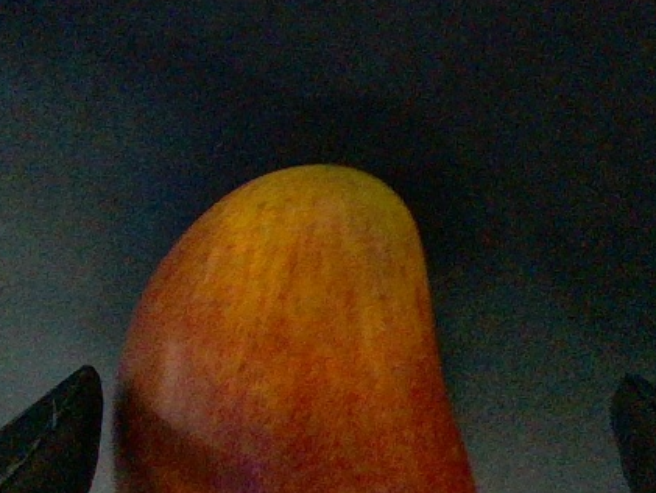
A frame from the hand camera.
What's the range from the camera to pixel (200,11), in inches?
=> about 5.4 in
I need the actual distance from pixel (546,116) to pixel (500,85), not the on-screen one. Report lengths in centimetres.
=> about 1.2 cm
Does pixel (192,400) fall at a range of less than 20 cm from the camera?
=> yes
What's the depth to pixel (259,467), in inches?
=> about 3.1 in
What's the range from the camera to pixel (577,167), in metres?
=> about 0.140 m
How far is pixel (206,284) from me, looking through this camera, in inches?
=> about 3.4 in
